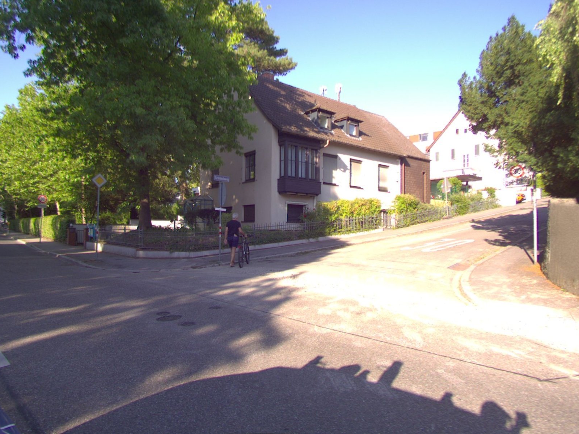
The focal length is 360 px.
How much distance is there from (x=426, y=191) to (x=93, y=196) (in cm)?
2604

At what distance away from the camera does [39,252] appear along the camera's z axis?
18950 mm

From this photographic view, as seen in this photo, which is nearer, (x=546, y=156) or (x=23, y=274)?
(x=546, y=156)

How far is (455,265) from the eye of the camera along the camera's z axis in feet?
35.3

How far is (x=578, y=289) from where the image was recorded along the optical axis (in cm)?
700

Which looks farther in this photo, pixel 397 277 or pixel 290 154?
pixel 290 154

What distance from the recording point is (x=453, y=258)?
1166 cm

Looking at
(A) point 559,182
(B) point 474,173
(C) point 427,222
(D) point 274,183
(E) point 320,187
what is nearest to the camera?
(A) point 559,182

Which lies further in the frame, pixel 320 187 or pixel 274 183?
pixel 320 187

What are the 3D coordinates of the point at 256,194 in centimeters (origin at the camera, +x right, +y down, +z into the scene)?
(-200, -129, 2139)

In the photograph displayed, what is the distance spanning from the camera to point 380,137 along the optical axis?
28.6m

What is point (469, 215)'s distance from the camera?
1087 inches

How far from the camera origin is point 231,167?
23.6m

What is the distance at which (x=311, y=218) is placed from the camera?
1867cm

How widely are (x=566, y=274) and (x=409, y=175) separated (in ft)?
73.7

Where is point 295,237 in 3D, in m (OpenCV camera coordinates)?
(0.28, 0.98, 17.90)

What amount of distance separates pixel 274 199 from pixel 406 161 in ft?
44.4

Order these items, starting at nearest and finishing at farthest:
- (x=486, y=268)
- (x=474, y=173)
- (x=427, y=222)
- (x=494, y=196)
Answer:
(x=486, y=268), (x=427, y=222), (x=494, y=196), (x=474, y=173)

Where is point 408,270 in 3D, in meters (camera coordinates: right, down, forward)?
(3.18, 1.40, 9.93)

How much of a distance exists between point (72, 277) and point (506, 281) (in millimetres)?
10707

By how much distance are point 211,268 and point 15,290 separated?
17.9 feet

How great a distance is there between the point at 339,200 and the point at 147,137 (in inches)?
454

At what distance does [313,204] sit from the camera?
880 inches
